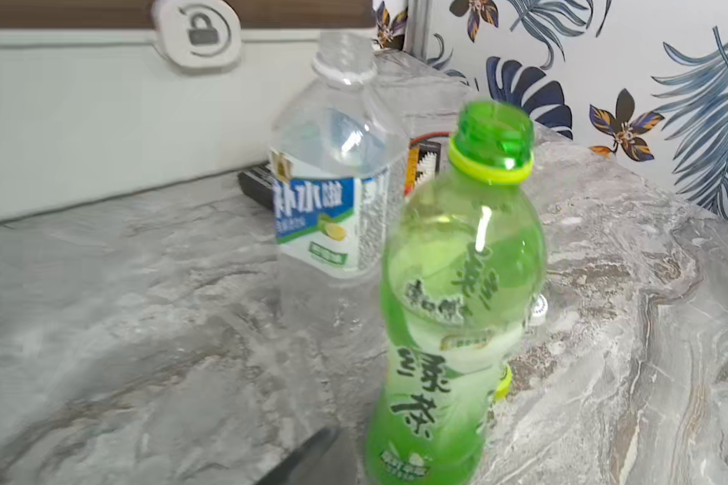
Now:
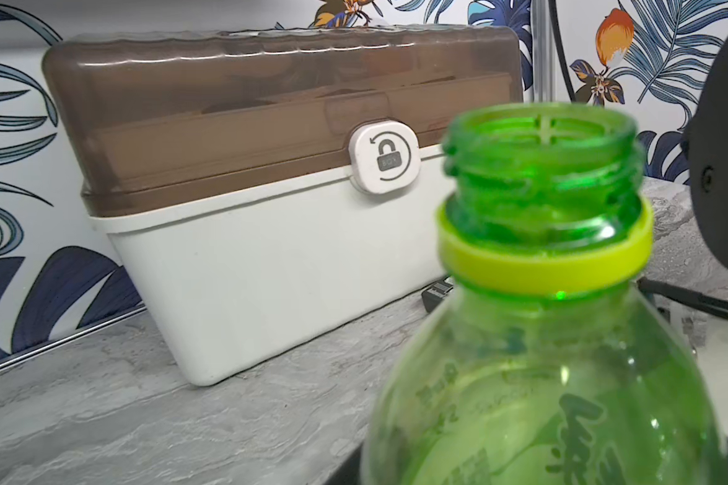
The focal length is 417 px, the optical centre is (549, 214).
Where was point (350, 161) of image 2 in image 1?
[154, 26]
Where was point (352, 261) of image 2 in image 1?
[155, 129]
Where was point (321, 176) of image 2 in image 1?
[114, 34]
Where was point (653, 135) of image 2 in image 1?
[519, 66]
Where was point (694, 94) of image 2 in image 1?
[559, 38]
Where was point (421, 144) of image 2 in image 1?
[244, 26]
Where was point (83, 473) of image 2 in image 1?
out of view
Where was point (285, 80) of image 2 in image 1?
out of view
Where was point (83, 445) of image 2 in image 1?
out of view
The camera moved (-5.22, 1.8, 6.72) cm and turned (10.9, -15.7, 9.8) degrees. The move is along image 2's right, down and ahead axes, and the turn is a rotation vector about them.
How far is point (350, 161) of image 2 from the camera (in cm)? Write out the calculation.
In image 1: (154, 26)
Lens distortion: small, but non-square pixels can throw off triangulation
Depth ~ 31.0 cm
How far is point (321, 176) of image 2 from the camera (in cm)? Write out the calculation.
In image 1: (114, 34)
Lens distortion: small, but non-square pixels can throw off triangulation
Depth ~ 29.6 cm
